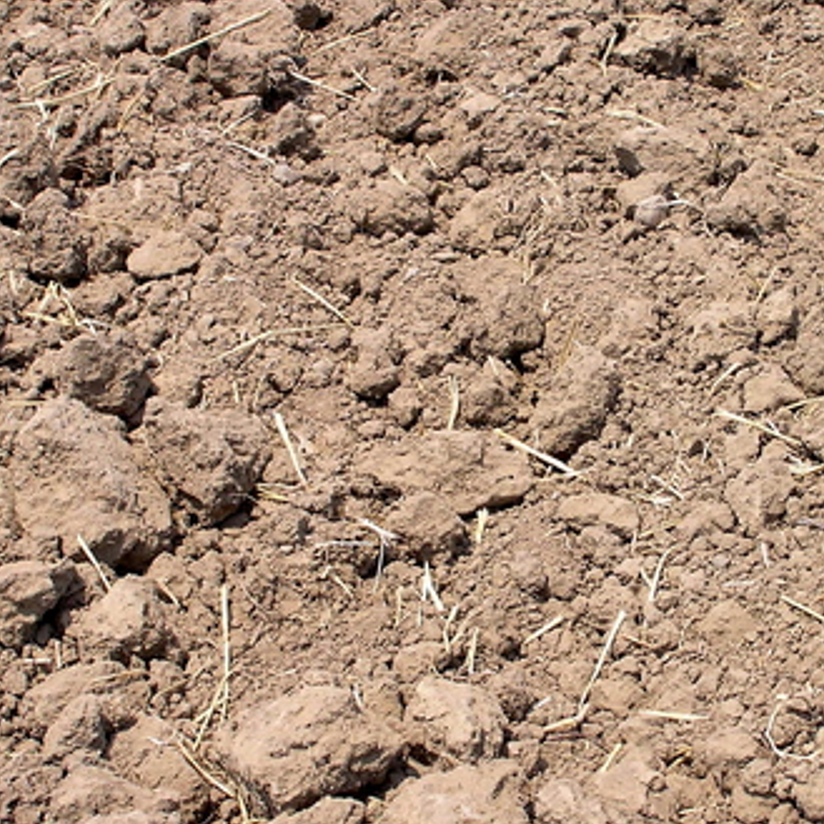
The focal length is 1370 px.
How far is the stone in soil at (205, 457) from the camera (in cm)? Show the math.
Endpoints: (141, 437), (269, 437)
Physical span ≈ 24.5 cm
Apparent span = 269 - 141 = 128 px
Distance = focal length * physical span / apparent span = 1370 * 24.5 / 128 = 262.2 cm
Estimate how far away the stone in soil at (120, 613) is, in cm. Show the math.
Endpoints: (68, 633), (173, 633)
Physical span ≈ 18.7 cm
Apparent span = 173 - 68 = 105 px
Distance = focal length * physical span / apparent span = 1370 * 18.7 / 105 = 244.0 cm
